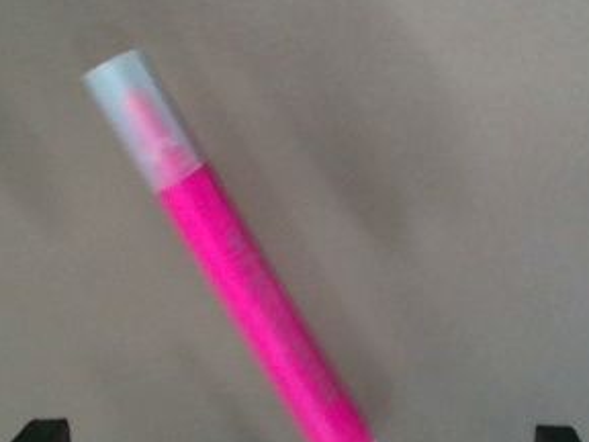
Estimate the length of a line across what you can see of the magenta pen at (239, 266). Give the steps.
Actual size ≈ 1.5 cm
Endpoints: (211, 284), (260, 254)
Apparent size = √((260 − 211)² + (284 − 254)²) = 57 px
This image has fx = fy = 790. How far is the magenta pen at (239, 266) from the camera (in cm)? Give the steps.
Distance from the camera = focal length × actual size / apparent size = 790 × 1.5 / 57 = 20.8 cm
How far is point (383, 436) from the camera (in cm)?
22.2
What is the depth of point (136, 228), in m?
0.214
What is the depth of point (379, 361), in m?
0.217
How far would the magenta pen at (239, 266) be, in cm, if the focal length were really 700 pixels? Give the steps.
Distance from the camera = focal length × actual size / apparent size = 700 × 1.5 / 57 = 18.4 cm
